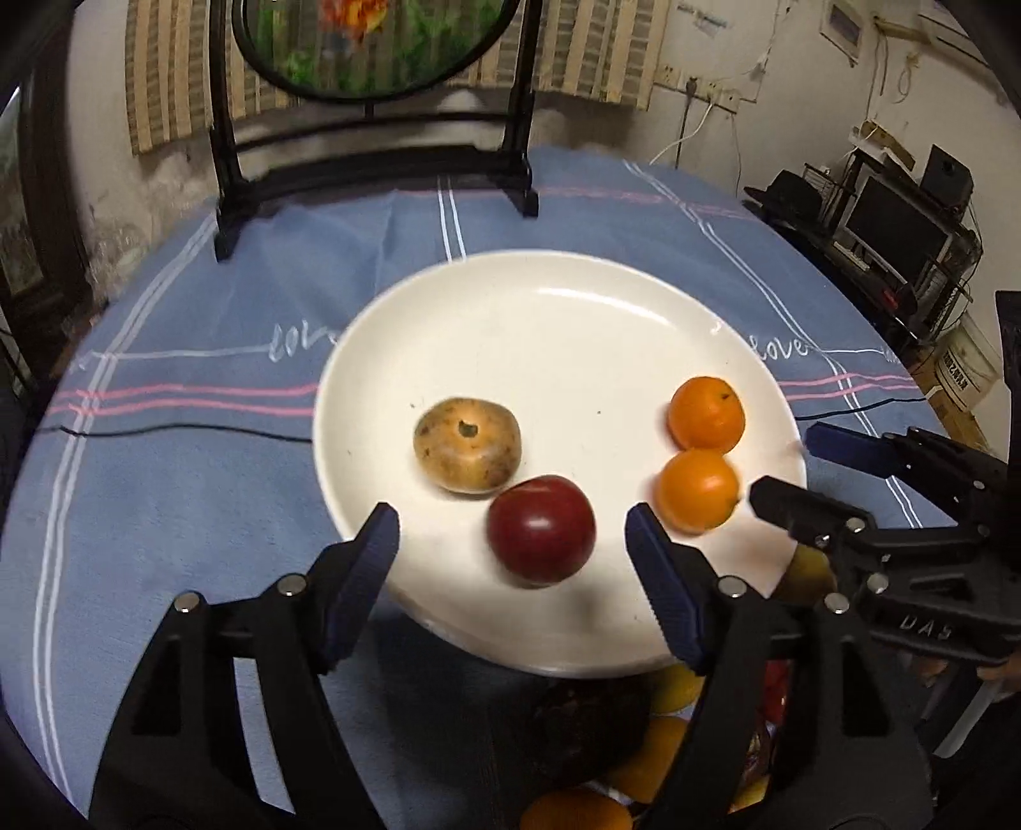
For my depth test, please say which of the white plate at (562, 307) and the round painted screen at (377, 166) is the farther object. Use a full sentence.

For the white plate at (562, 307) versus the round painted screen at (377, 166), the deeper object is the round painted screen.

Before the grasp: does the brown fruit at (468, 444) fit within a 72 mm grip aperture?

Yes

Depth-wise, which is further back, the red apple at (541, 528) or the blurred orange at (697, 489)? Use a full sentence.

Comparing how far the red apple at (541, 528) and the blurred orange at (697, 489) are from the camera, the farther is the blurred orange.

